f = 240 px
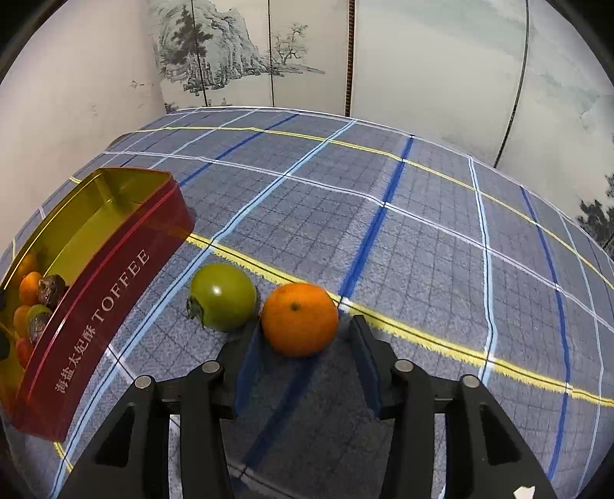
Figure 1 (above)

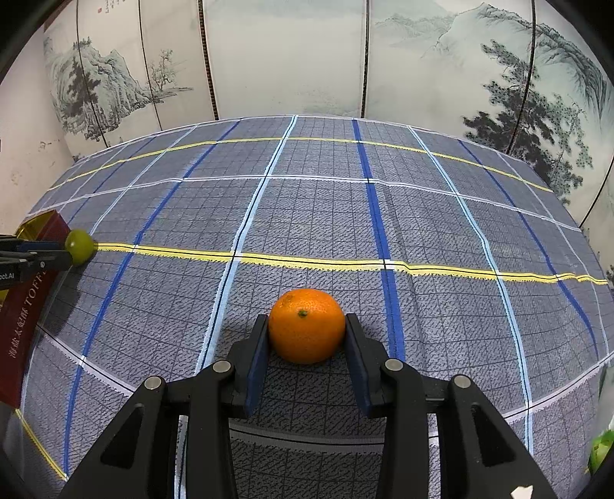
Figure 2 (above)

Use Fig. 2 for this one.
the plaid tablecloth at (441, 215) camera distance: 0.19 m
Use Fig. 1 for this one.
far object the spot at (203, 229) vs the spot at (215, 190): the spot at (215, 190)
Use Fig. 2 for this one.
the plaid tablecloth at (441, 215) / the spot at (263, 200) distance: 0.16 m
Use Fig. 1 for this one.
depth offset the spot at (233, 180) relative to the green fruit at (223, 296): 0.12 m
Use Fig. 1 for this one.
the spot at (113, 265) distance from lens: 0.11 m
